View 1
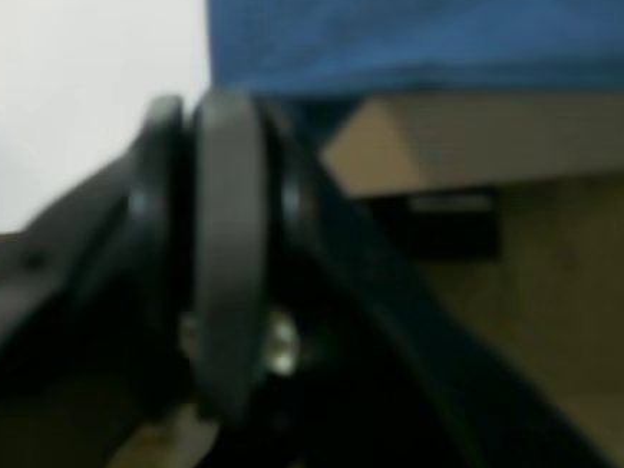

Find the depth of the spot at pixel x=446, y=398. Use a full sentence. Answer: The depth of the spot at pixel x=446, y=398 is 6.9 centimetres.
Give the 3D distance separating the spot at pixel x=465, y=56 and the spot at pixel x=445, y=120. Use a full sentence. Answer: A straight line from the spot at pixel x=465, y=56 to the spot at pixel x=445, y=120 would be 2.1 centimetres long.
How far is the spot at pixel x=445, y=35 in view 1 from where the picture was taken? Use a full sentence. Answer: Measured from the camera, the spot at pixel x=445, y=35 in view 1 is 15.7 centimetres away.
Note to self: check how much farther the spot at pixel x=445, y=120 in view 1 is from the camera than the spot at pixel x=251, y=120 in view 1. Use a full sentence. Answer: From the viewpoint, the spot at pixel x=445, y=120 in view 1 is farther than the spot at pixel x=251, y=120 in view 1 by approximately 7.1 centimetres.
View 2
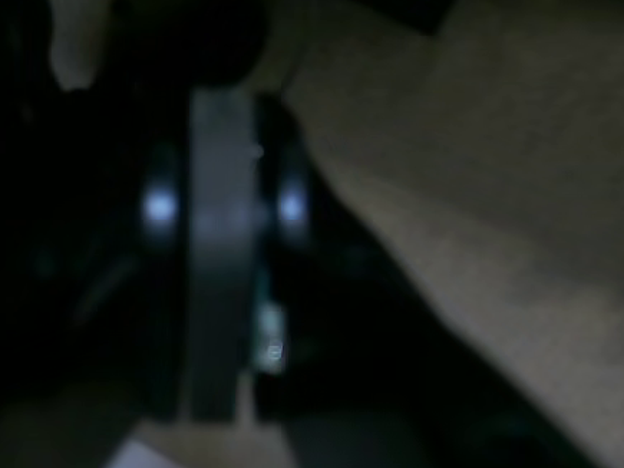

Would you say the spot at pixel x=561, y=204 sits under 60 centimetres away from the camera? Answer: no
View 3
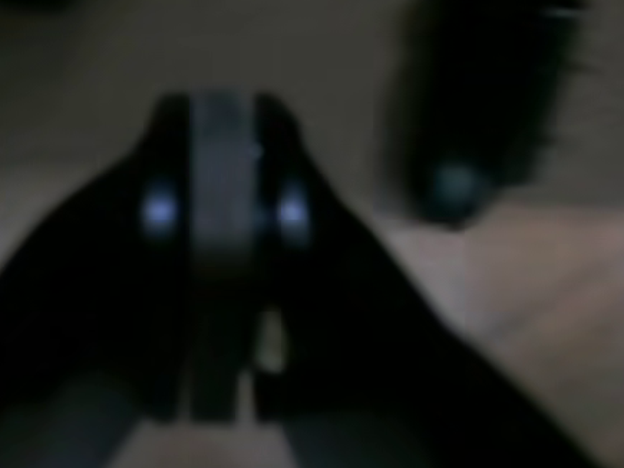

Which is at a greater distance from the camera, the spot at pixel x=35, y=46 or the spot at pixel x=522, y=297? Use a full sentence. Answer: Between the spot at pixel x=35, y=46 and the spot at pixel x=522, y=297, the one lying at greater depth is the spot at pixel x=522, y=297.
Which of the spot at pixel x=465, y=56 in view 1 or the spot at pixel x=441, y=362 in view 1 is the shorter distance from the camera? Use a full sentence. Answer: Comparing the spot at pixel x=465, y=56 in view 1 with the spot at pixel x=441, y=362 in view 1, the nearer to the camera is the spot at pixel x=441, y=362 in view 1.
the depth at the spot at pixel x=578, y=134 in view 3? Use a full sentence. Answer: The distance from the camera to the spot at pixel x=578, y=134 in view 3 is 93.8 centimetres.
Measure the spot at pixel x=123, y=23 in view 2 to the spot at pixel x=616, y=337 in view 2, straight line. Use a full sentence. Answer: A string stretched from the spot at pixel x=123, y=23 in view 2 to the spot at pixel x=616, y=337 in view 2 would measure 73.0 centimetres.
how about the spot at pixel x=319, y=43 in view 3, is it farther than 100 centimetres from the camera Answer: no
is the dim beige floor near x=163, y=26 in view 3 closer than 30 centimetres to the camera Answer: no
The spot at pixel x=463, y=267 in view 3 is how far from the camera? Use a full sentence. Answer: Looking through the camera, the spot at pixel x=463, y=267 in view 3 is about 101.7 centimetres away.
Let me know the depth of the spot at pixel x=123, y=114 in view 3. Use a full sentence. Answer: The spot at pixel x=123, y=114 in view 3 appears at a camera distance of 84.7 centimetres.
